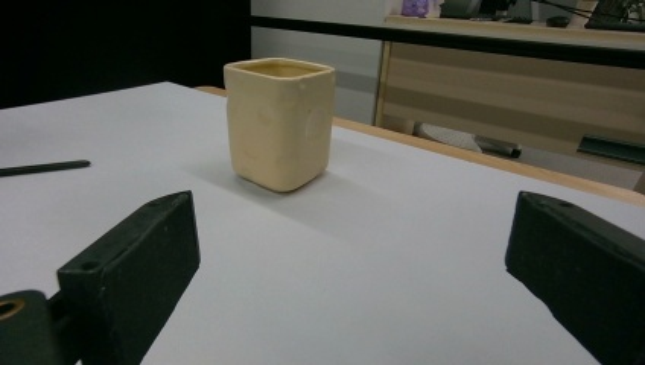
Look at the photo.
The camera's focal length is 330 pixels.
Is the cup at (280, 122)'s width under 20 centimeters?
yes
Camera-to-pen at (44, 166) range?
33.0 centimeters
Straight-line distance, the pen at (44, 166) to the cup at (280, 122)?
25.4 centimeters
